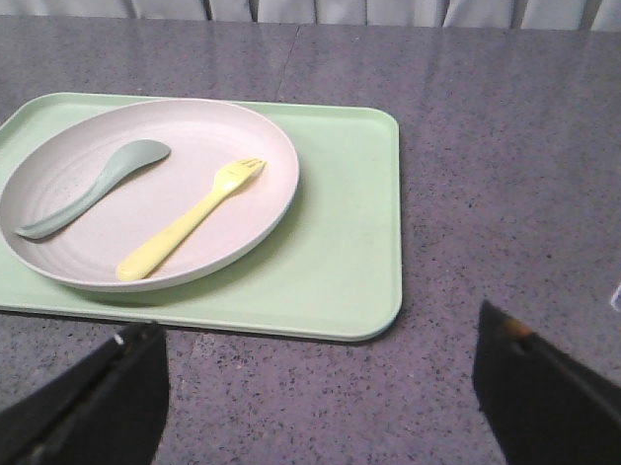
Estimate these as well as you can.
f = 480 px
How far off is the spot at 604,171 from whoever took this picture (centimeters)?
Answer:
41.7 cm
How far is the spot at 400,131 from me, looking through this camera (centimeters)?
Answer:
46.5 cm
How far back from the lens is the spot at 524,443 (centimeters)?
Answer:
9.4 cm
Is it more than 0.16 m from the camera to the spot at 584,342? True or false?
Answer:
true
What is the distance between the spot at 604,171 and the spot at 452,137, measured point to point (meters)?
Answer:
0.128 m
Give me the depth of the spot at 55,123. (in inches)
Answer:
19.0 in
